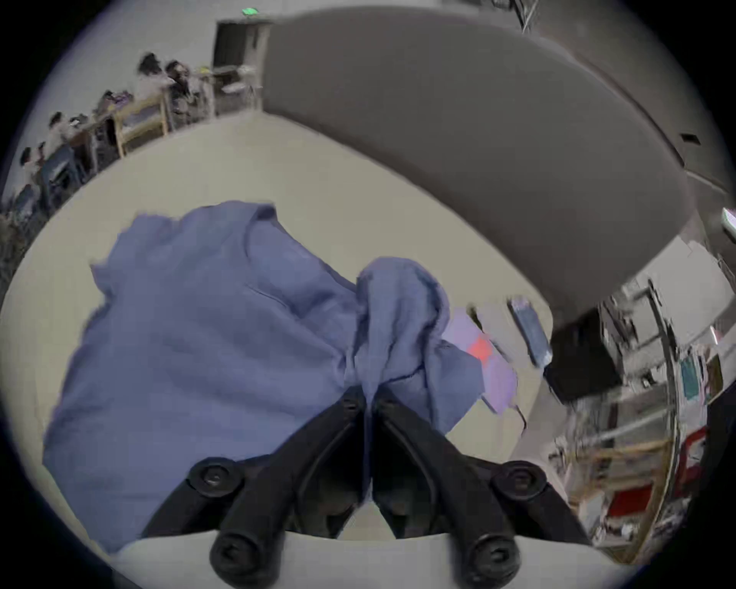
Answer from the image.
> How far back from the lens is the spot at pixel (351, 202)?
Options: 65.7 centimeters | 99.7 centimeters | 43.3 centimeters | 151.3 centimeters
43.3 centimeters
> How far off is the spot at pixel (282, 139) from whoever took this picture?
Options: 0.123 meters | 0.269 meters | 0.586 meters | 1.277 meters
0.586 meters
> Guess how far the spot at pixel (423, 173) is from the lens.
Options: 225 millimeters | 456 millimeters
456 millimeters
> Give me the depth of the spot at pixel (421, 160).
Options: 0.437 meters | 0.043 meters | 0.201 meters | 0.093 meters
0.437 meters
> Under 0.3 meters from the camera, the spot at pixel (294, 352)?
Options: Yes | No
Yes
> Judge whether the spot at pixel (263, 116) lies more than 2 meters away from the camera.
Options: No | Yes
No
